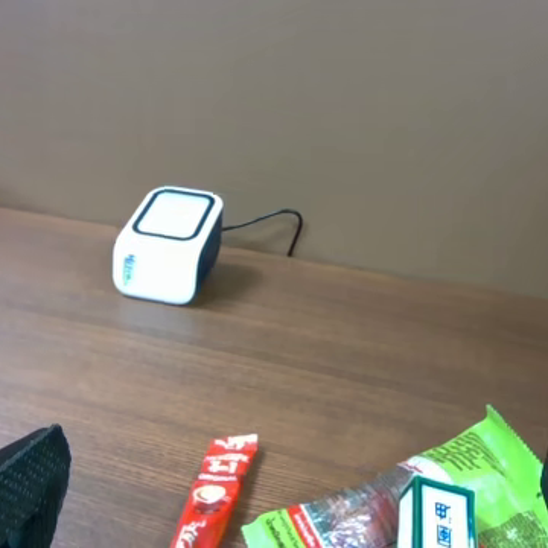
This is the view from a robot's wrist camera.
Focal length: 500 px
Please say distance from gripper finger tip until the red stick packet located at (230, 454). Round it. Spell it out. Answer: twenty-five centimetres
Please say distance from gripper finger tip until the green packet located at (484, 461). Round it. Spell it out. Answer: twenty-three centimetres
Please say distance from gripper finger tip until the green box located at (437, 524). Round it. Spell it out. Answer: seventeen centimetres
